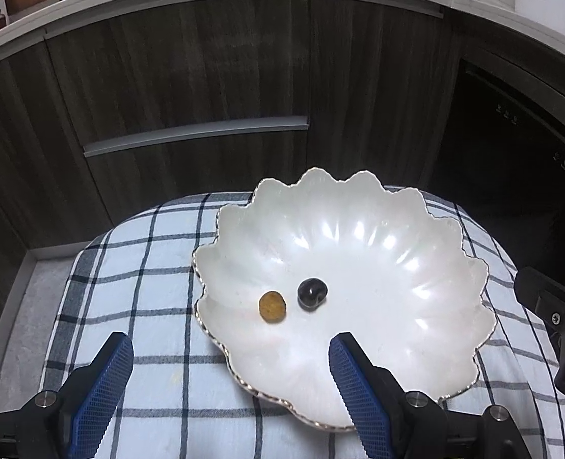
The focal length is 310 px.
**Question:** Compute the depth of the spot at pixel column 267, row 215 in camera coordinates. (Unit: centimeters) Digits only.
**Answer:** 33.9

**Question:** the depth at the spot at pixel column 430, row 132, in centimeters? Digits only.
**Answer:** 82.0

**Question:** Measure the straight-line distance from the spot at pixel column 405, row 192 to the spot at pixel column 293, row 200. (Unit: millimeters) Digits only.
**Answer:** 133

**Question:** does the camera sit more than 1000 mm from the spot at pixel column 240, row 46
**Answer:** no

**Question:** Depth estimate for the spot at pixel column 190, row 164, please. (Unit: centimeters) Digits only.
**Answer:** 77.0

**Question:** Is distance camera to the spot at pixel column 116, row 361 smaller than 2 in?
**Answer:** no

